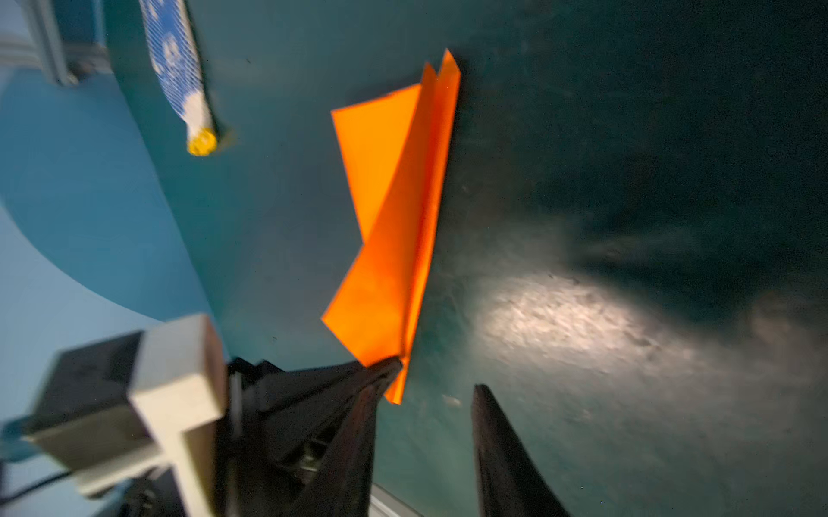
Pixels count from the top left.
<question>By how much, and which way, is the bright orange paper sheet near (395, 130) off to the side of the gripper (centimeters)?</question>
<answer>Left: 0.8cm</answer>
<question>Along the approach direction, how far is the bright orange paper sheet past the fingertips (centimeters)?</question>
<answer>9.4cm</answer>
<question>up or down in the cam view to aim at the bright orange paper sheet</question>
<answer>Up</answer>
